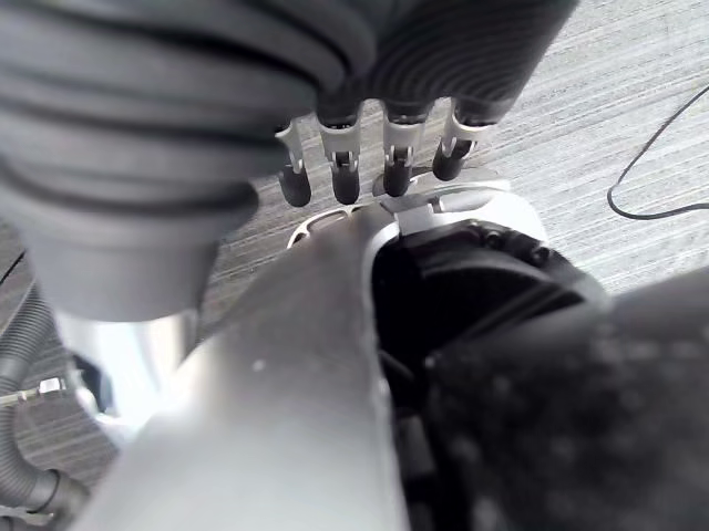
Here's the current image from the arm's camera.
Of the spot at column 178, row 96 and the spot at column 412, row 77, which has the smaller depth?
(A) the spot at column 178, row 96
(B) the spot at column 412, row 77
(A)
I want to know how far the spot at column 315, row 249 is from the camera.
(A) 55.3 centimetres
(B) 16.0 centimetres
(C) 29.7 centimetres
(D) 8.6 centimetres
(D)
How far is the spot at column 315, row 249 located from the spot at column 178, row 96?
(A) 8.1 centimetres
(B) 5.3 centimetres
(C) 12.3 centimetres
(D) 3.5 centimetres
(B)
